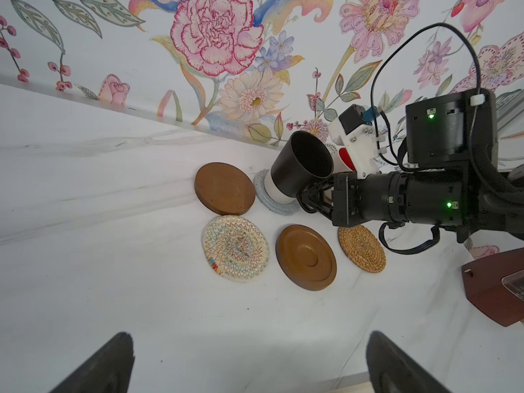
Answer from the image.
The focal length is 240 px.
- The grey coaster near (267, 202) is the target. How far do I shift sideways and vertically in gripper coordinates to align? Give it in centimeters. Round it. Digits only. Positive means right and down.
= (+3, +10)
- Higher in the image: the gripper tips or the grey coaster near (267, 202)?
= the grey coaster near (267, 202)
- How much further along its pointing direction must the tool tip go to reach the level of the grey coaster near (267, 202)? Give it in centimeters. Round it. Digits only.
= 33
